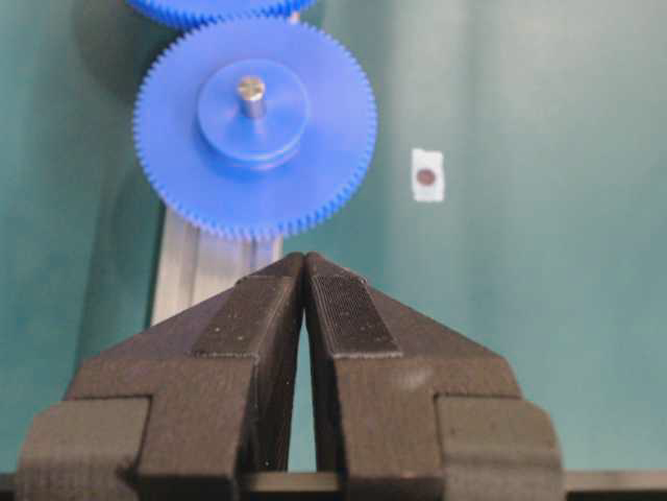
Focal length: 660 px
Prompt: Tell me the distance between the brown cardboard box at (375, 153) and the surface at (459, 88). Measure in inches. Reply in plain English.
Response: I can't tell, because I don't see any brown cardboard box.

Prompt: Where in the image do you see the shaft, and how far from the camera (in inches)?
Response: (250, 90), 12 in

